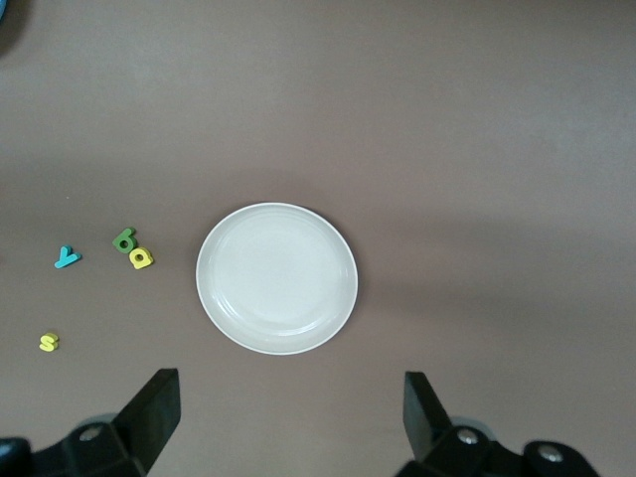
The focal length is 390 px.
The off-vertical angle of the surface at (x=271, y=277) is 89°.
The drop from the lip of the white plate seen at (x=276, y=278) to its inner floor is 19 mm.
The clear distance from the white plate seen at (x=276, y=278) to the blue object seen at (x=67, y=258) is 160 mm.
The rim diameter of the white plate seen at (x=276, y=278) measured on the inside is 189 mm.
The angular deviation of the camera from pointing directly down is 15°.
